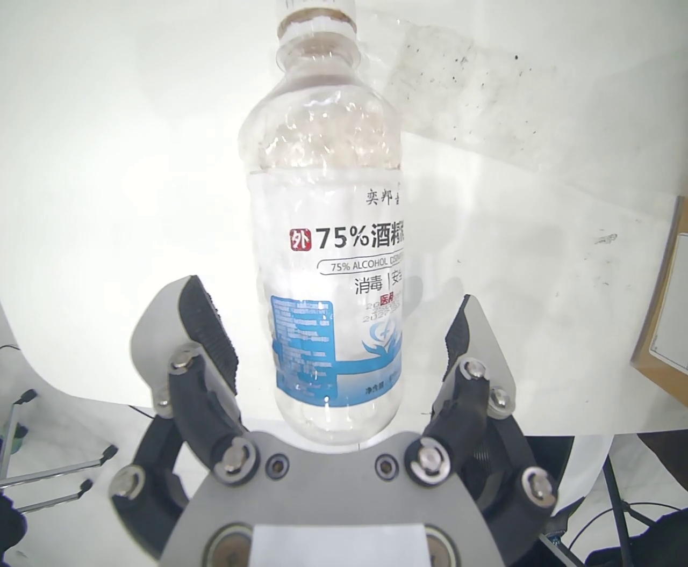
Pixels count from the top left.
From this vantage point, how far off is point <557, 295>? around 14.7cm
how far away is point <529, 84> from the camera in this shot around 11.4cm
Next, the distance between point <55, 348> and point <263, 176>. around 25.6cm
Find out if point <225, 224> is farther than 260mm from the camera no
